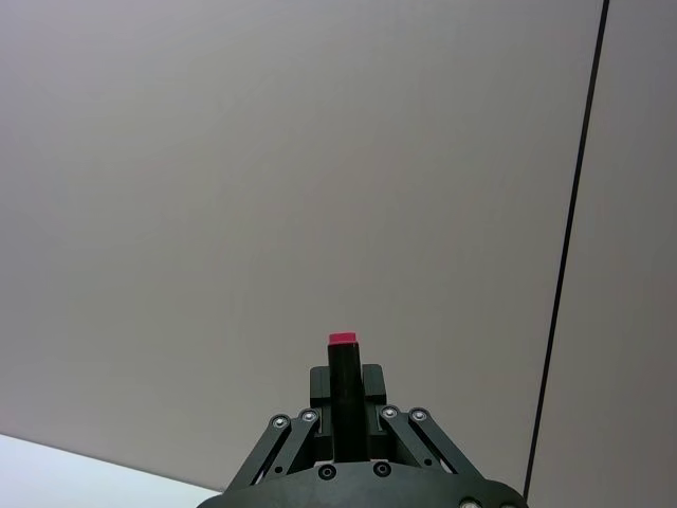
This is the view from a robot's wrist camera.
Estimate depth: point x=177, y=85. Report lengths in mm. about 390mm
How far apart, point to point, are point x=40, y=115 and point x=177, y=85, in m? about 0.172m
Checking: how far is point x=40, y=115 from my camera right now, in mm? about 439mm
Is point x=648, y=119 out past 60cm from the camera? no
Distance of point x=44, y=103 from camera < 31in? yes
